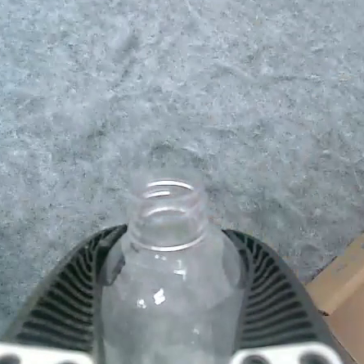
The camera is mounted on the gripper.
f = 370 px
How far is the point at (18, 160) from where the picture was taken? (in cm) Estimated at 23.7 centimetres.
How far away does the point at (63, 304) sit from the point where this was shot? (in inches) The point at (63, 304) sits about 3.7 inches away.
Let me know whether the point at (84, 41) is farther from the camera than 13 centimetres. Yes
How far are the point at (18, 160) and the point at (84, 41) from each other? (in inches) Just about 3.8 inches.
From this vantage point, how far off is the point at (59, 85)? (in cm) Roughly 25.5 centimetres.
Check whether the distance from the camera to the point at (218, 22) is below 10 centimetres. No
